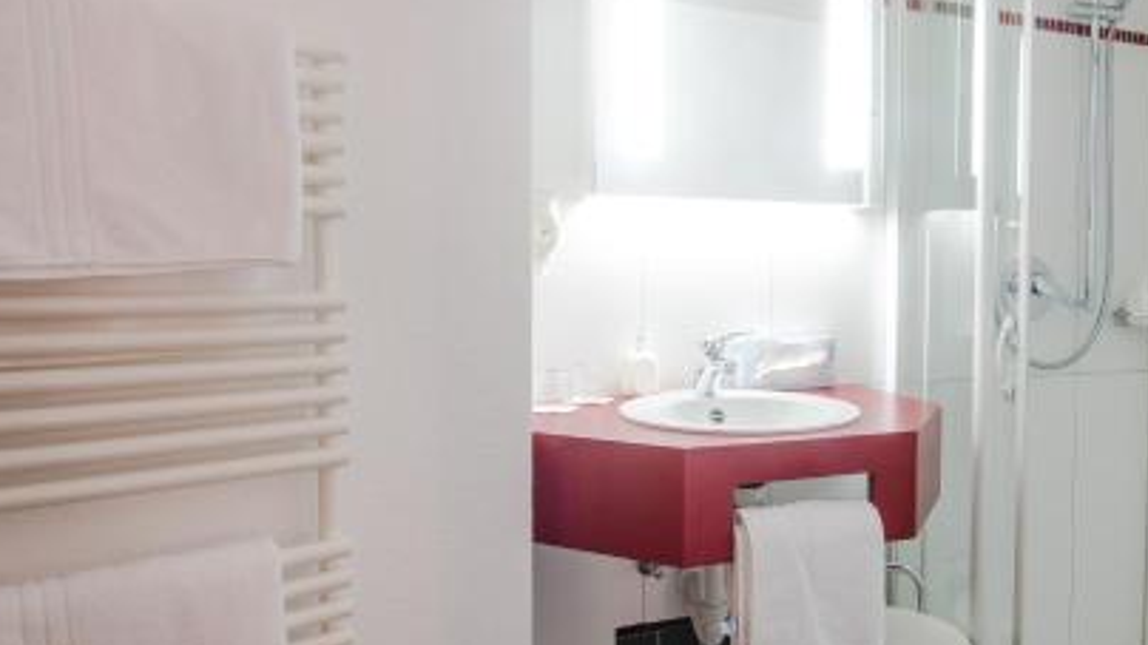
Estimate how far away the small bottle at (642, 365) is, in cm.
171.9
